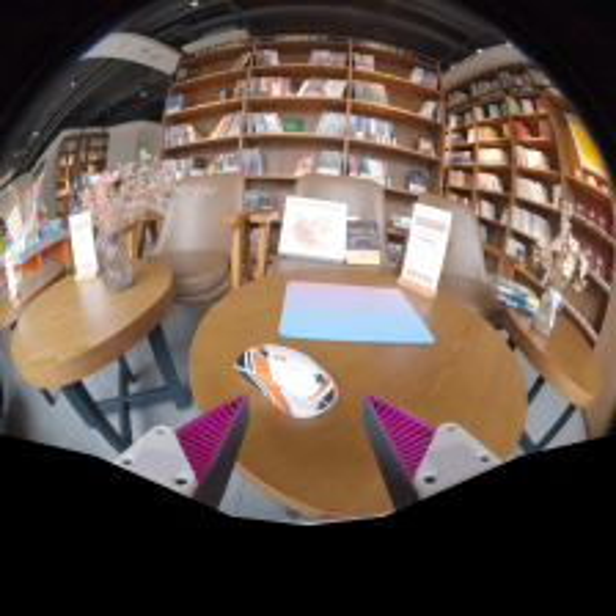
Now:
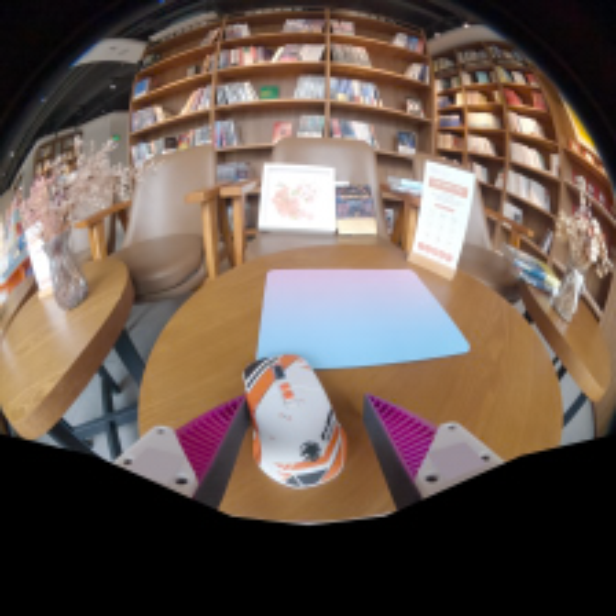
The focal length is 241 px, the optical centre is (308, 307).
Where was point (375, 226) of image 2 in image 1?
[378, 258]
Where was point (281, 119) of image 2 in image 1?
[304, 152]
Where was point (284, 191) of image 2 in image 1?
[302, 222]
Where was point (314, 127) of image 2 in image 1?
[333, 163]
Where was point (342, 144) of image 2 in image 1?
[355, 183]
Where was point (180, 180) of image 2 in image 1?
[211, 201]
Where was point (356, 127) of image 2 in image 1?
[371, 165]
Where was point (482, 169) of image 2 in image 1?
[490, 206]
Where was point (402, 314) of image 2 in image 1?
[384, 316]
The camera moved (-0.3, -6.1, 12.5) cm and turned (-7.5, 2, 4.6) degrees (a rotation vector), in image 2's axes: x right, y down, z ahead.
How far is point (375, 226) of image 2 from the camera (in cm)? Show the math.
Same point in image 1: (378, 258)
Lens distortion: small
With the camera's turn undone = (378, 258) rotated by (7.5, -2, -4.6) degrees = (366, 219)
Parallax in x = 366 - 375 = -9 px, too small to triangulate
Estimated depth: about 85.7 cm
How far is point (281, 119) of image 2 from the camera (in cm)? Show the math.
Same point in image 1: (304, 152)
Lens distortion: too large to triangulate
Estimated depth: about 151.6 cm
